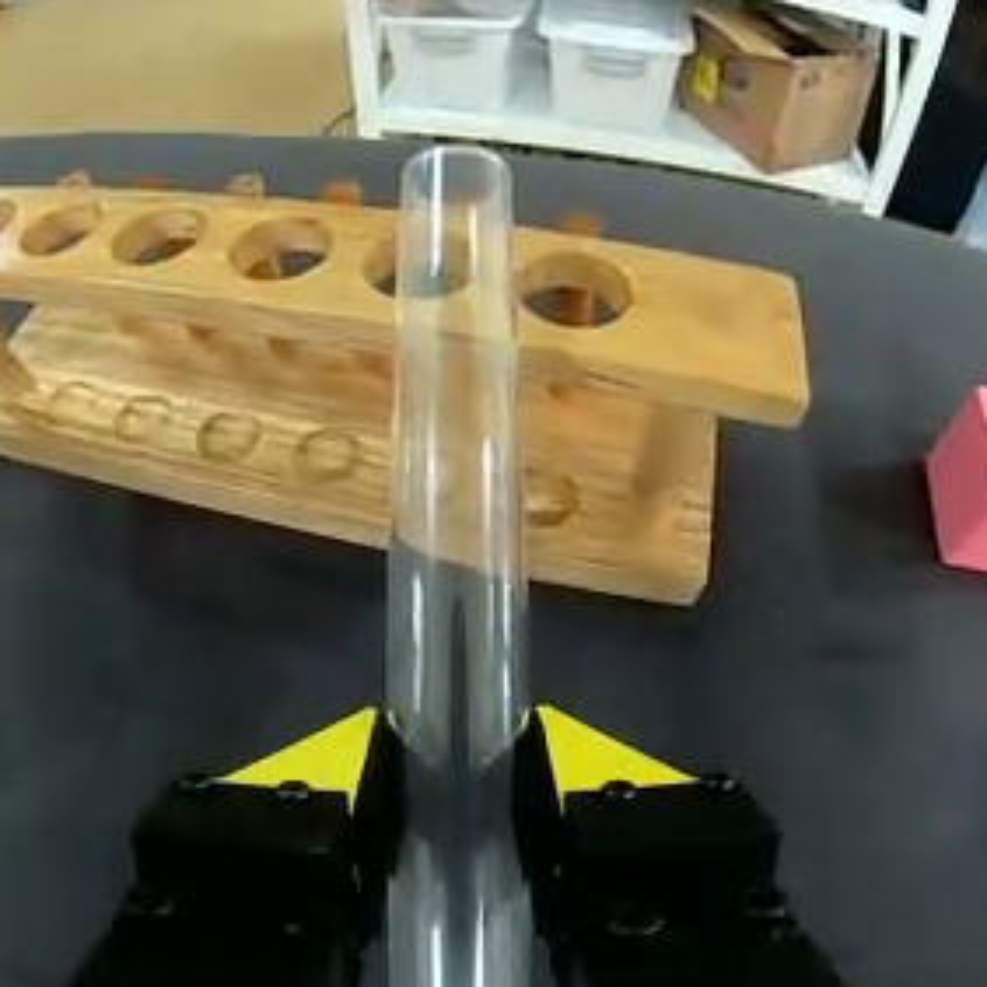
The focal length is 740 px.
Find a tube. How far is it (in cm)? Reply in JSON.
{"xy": [456, 708], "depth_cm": 9.7}
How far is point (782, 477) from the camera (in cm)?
21.4
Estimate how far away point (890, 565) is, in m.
0.196
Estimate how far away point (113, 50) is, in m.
2.136
